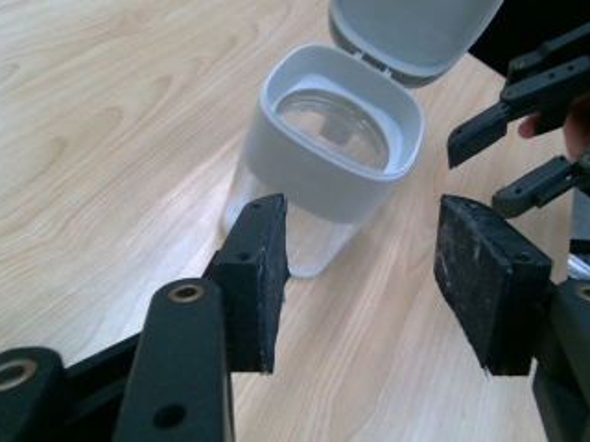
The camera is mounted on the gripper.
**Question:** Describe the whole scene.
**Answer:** A view from a gripper shows its two black jaws over a light wood-grain surface. Beyond them is a clear plastic container with a pale grey top, its lid flipped open. On the right, another black gripper reaches in, with part of a person's fingers visible behind it.

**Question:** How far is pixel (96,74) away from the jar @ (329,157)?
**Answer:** Around 206 millimeters.

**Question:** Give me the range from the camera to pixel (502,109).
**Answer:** 215 millimeters, roughly.

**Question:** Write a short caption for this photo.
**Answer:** A clear container with a grey rim and an open lid sits on a wooden surface near black robot grippers.

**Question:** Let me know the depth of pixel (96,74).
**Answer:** Close to 281 millimeters.

